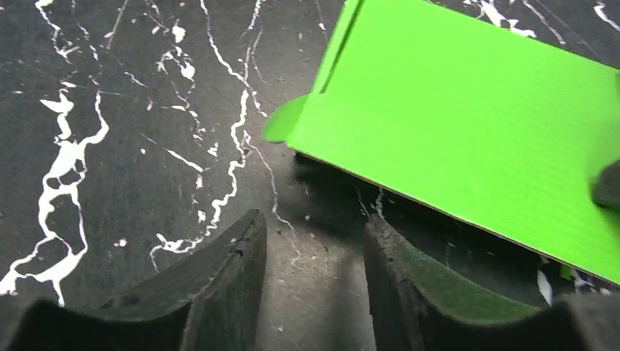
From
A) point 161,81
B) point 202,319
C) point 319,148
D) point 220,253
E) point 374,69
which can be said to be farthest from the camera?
point 161,81

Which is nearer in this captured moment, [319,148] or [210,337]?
[210,337]

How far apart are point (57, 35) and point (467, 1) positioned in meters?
0.20

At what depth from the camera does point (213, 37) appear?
0.21 m

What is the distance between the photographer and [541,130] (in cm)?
15.7

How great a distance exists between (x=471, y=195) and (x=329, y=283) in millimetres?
67

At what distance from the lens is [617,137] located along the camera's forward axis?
6.34 inches

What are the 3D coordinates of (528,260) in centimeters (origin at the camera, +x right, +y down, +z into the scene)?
(9.2, 3.6, 17.9)

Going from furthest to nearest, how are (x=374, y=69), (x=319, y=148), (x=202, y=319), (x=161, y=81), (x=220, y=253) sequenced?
(x=161, y=81) → (x=374, y=69) → (x=319, y=148) → (x=220, y=253) → (x=202, y=319)

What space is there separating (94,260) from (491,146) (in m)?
0.15

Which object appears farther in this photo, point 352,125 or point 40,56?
point 40,56

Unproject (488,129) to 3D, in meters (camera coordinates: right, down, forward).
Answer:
(0.064, -0.016, 0.153)

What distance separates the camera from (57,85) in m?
0.19

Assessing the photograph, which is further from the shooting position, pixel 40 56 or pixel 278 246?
pixel 40 56

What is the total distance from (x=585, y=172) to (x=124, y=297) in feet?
0.50

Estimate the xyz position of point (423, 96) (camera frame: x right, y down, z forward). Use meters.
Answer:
(0.041, -0.028, 0.155)

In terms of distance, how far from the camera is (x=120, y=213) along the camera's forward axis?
0.17 meters

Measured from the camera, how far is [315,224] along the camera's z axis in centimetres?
17.9

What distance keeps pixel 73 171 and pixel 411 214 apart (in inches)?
5.59

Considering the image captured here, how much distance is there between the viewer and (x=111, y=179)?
0.590 feet

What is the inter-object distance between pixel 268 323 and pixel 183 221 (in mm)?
53

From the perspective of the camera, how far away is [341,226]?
0.18 m

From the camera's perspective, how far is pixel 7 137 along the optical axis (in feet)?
0.60
